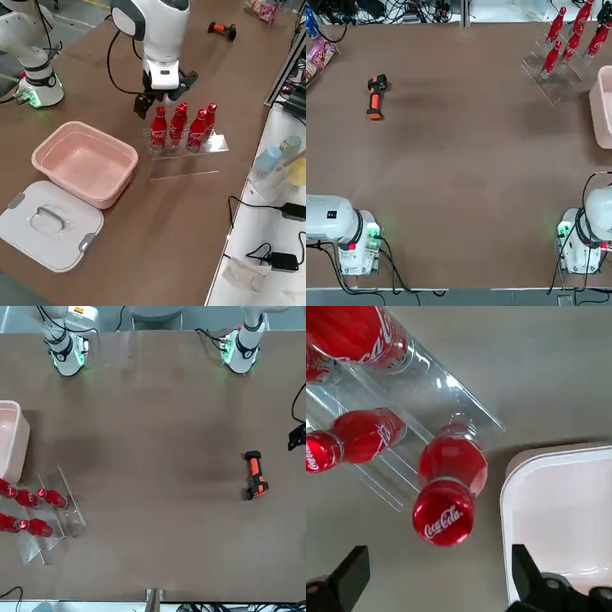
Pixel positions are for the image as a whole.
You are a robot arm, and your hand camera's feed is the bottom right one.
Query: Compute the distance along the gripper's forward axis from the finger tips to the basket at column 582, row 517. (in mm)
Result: 291
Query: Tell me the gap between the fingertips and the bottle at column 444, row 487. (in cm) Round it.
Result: 6
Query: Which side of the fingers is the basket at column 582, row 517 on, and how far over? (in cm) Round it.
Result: 24 to the right
